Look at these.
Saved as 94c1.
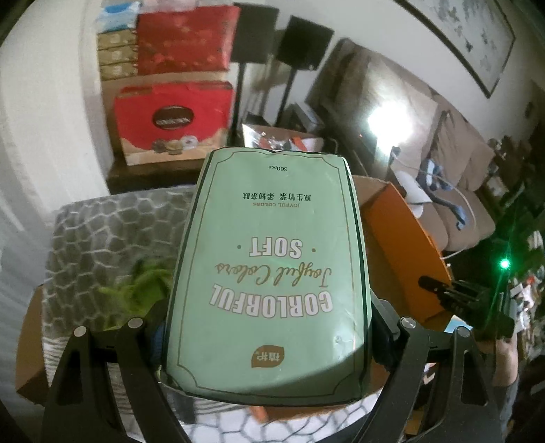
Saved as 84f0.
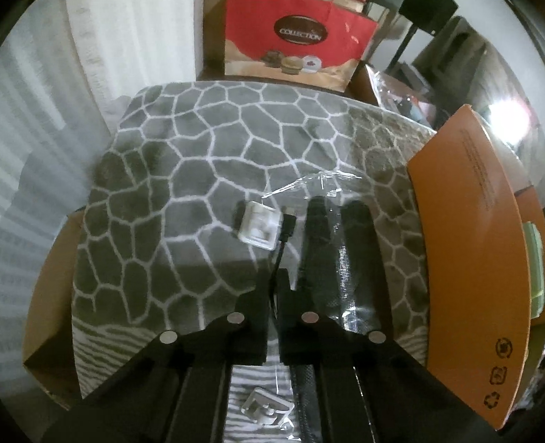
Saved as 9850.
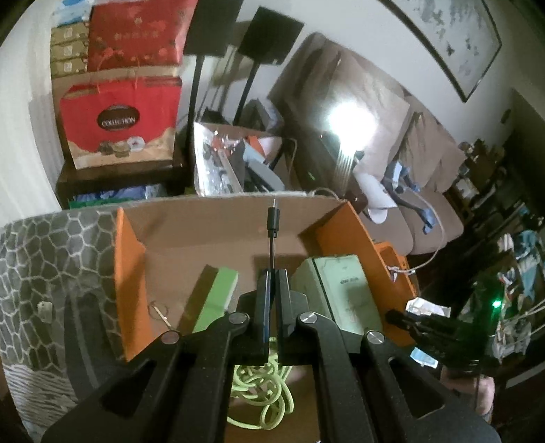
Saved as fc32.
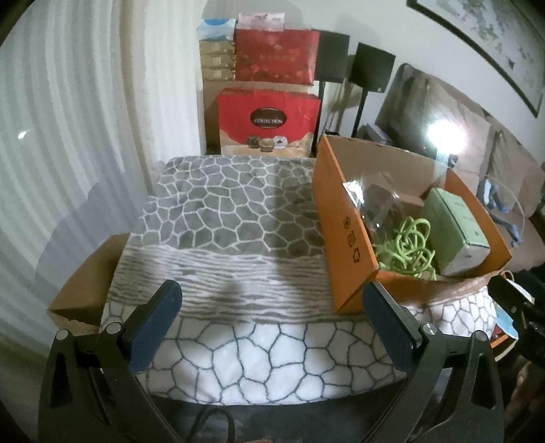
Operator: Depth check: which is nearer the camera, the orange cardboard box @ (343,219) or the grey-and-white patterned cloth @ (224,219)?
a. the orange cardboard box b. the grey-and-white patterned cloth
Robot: a. the orange cardboard box
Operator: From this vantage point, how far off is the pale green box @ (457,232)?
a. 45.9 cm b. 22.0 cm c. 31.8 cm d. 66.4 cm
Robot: b. 22.0 cm
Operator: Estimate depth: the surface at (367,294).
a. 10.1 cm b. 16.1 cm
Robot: a. 10.1 cm
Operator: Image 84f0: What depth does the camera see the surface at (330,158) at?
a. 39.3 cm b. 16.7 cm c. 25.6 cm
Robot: b. 16.7 cm
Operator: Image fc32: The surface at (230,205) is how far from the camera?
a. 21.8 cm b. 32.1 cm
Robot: b. 32.1 cm
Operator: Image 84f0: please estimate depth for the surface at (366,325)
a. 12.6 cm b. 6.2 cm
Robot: a. 12.6 cm
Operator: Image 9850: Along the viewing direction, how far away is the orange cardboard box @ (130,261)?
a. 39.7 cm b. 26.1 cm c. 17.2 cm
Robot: c. 17.2 cm
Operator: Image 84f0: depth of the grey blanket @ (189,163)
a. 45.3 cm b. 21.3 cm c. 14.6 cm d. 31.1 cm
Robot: c. 14.6 cm
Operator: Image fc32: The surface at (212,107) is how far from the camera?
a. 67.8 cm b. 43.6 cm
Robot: a. 67.8 cm
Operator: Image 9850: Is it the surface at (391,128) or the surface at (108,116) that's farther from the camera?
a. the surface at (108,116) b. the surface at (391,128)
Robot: b. the surface at (391,128)
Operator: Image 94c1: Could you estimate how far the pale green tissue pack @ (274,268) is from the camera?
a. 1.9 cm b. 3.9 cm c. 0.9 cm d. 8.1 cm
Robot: d. 8.1 cm
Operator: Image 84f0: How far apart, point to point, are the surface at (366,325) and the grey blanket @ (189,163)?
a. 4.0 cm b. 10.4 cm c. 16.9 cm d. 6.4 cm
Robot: c. 16.9 cm
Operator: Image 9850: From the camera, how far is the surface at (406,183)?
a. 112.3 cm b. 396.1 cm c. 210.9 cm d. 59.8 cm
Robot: a. 112.3 cm
